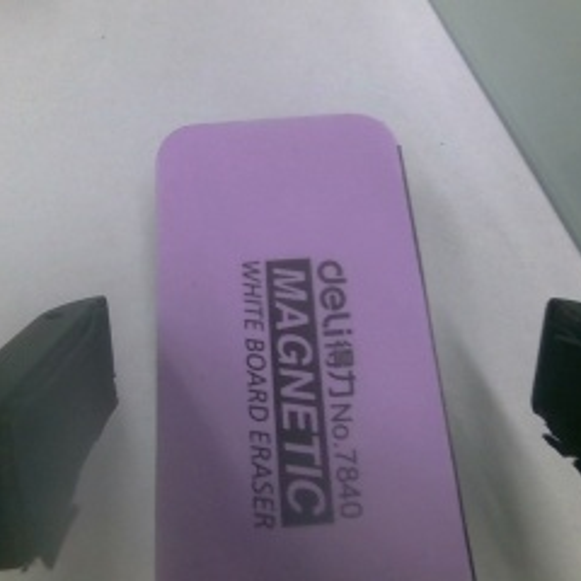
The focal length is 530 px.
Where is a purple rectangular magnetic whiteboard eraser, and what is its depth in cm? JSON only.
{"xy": [308, 485], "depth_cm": 8.6}
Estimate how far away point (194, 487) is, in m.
0.09
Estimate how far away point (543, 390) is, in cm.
9.0
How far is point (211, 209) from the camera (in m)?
0.10
